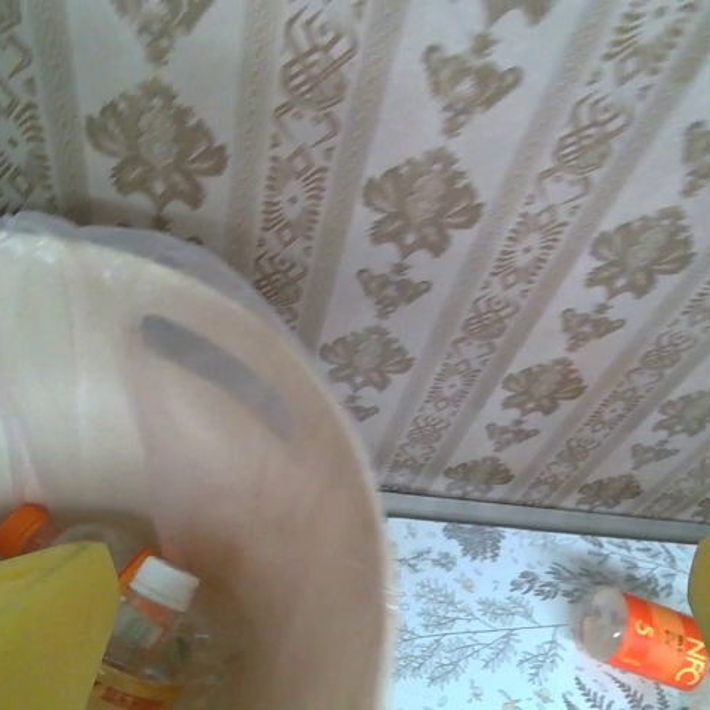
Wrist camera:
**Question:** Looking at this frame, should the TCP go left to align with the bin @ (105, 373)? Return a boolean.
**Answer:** true

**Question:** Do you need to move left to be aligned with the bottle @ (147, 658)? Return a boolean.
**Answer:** true

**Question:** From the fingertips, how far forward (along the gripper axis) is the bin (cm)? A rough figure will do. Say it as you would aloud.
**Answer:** seventeen centimetres

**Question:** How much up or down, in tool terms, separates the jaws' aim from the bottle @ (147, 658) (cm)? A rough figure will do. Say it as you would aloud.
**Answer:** down: twenty-one centimetres

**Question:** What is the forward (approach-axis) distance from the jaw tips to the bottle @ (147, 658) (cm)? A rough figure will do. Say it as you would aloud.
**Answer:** fourteen centimetres

